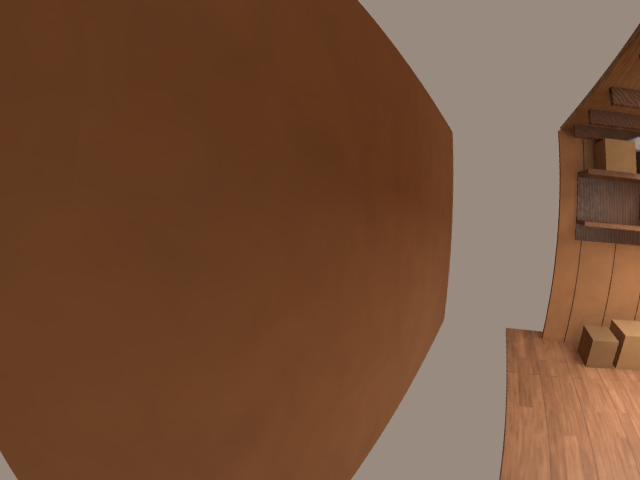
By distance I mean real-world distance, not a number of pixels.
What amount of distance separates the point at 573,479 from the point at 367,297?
1995mm

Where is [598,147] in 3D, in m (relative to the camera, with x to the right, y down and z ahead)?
(3.239, -1.076, 2.567)

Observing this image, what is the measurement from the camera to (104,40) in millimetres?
380

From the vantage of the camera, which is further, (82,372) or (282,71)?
(282,71)

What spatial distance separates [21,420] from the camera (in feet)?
0.937

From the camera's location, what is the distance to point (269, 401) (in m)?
0.870

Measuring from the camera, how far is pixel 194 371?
24.70 inches

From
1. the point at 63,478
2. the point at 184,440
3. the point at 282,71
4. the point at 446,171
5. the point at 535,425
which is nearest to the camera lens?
the point at 63,478

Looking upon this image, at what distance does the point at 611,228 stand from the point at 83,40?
15.160 ft

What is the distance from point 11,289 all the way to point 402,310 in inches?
82.57

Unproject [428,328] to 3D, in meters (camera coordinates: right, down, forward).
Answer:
(1.158, 0.945, 3.161)

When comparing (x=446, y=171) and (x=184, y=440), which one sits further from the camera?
(x=446, y=171)

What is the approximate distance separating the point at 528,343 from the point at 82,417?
4352 mm

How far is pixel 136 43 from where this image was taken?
43.6 cm

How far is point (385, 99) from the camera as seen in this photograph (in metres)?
1.540

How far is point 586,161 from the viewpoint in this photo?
2.838 metres

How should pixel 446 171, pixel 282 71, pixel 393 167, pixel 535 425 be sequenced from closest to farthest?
pixel 282 71 → pixel 393 167 → pixel 535 425 → pixel 446 171

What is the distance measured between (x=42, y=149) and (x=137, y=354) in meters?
0.399

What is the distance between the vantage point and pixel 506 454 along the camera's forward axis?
1.625m

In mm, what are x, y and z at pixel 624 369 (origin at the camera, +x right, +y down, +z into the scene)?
(3464, 1473, 2190)

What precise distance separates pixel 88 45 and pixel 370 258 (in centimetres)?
134.3

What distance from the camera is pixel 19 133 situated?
0.966 ft

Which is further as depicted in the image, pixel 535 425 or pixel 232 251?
pixel 535 425
